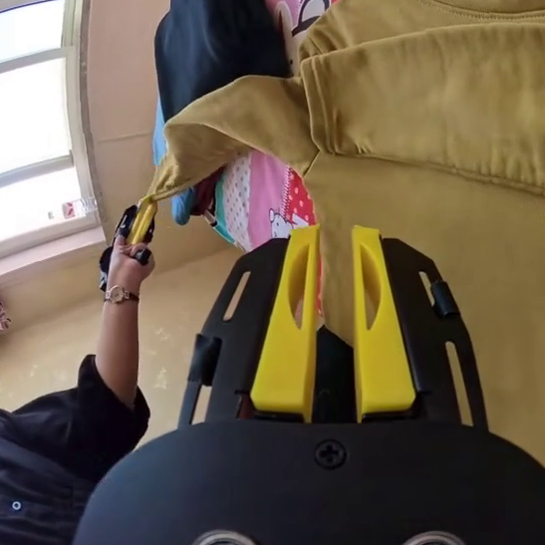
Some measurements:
- closest to lens, the spot at pixel (219,12) or the spot at pixel (517,161): spot at pixel (517,161)
- the spot at pixel (114,59)/the spot at pixel (532,197) farther from lens: spot at pixel (114,59)
- the spot at pixel (137,71) camera range (metres): 0.864
